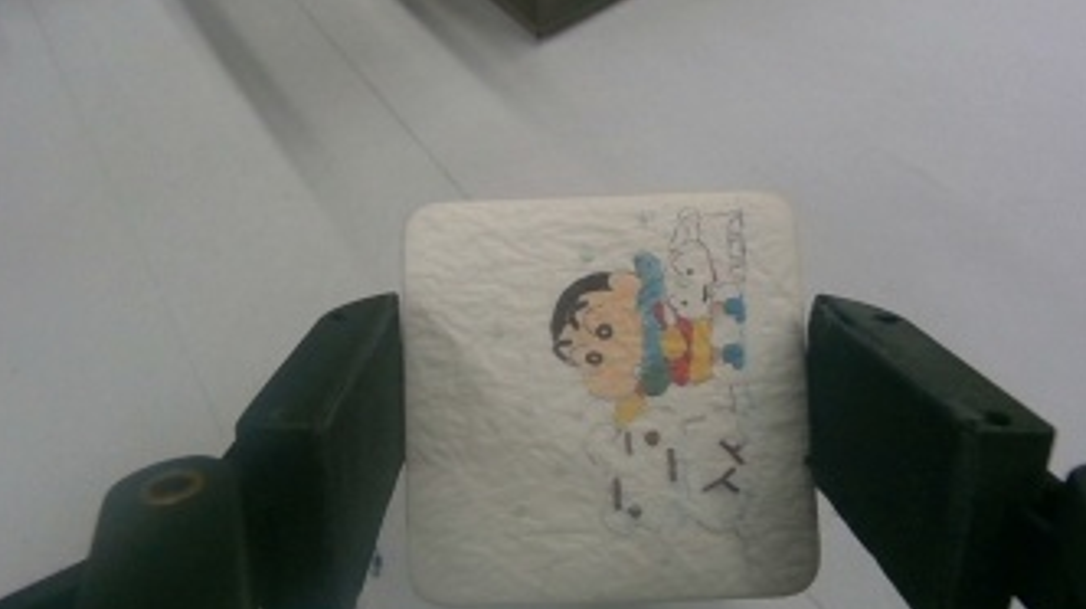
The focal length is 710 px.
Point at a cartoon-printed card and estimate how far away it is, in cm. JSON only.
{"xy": [613, 482], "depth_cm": 9.1}
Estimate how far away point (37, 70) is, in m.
0.275
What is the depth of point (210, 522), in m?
0.062
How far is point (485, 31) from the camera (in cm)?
26.0
